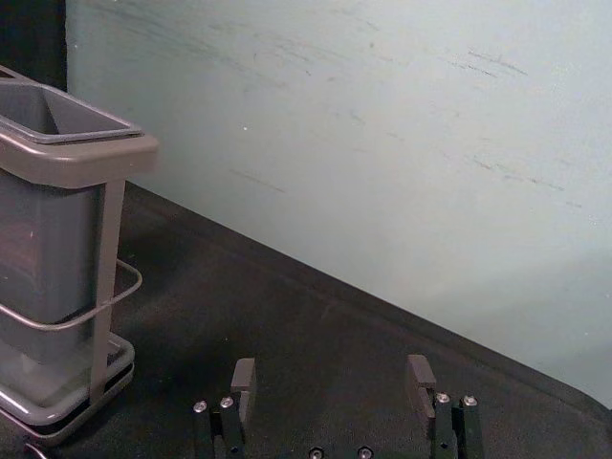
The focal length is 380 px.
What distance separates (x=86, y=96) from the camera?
837mm

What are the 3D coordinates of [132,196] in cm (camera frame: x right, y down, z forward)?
(-21.6, -4.2, 46.8)

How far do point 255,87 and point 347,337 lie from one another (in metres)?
0.53

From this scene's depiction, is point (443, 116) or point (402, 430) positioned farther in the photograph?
point (443, 116)

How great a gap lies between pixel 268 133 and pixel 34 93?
56.7 cm

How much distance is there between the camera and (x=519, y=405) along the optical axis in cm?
34.2

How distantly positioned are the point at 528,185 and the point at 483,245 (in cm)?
12.7

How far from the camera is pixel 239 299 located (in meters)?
0.36

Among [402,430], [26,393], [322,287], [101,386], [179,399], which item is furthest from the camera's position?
[322,287]

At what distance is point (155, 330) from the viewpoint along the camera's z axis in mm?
297

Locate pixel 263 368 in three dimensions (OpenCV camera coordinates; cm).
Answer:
(-3.3, 10.9, 29.5)

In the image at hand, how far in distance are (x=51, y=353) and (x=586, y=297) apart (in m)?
0.78

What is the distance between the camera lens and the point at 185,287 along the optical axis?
0.35 metres

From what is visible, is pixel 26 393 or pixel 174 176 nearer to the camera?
pixel 26 393

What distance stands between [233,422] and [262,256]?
317 millimetres

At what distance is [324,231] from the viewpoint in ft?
2.54

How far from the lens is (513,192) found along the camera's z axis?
0.63m

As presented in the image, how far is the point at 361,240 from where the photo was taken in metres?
0.75

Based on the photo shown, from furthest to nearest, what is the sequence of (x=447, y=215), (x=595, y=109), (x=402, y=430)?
(x=447, y=215) > (x=595, y=109) > (x=402, y=430)

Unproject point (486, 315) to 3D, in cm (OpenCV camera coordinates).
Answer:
(35.0, 16.4, 72.4)

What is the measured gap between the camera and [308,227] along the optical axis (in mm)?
781

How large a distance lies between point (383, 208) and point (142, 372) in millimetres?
544
